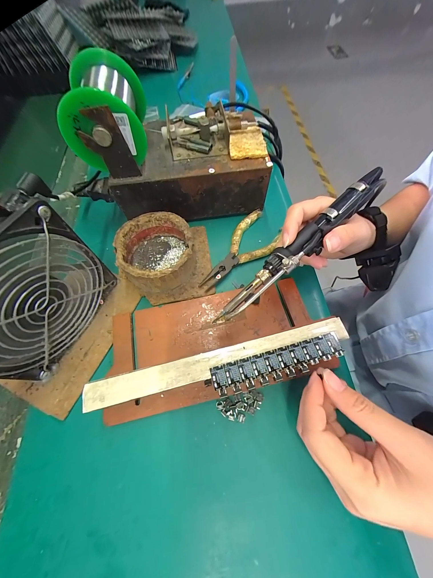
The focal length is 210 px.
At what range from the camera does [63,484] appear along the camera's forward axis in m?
0.173

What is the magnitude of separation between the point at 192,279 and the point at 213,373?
4.52 inches

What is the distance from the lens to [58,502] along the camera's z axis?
168 millimetres

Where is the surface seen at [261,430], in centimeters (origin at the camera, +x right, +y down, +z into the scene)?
(4.0, 12.4, 18.6)

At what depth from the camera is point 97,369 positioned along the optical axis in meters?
0.208

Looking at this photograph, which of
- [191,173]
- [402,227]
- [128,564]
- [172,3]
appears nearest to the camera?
[128,564]

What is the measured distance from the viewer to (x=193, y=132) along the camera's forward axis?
0.242m

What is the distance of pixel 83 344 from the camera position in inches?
8.62

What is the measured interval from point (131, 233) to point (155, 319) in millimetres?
105

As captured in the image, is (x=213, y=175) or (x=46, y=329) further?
(x=213, y=175)

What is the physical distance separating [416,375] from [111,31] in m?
0.759

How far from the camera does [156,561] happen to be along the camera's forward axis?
154 millimetres

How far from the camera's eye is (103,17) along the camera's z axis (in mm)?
441

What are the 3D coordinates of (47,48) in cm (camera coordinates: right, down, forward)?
(-33.0, -46.9, 41.4)

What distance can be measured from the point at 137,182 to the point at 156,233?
0.199ft

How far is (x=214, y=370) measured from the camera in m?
0.169

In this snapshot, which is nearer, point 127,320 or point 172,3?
point 127,320

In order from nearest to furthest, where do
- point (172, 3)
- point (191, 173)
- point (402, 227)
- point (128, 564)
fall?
point (128, 564), point (191, 173), point (402, 227), point (172, 3)

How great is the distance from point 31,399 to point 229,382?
0.189m

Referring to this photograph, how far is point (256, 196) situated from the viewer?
0.866 ft

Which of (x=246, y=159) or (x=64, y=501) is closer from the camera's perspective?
(x=64, y=501)

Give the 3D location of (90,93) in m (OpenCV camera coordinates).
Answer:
(-0.096, -0.149, 0.162)

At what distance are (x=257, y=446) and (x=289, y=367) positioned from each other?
0.250ft
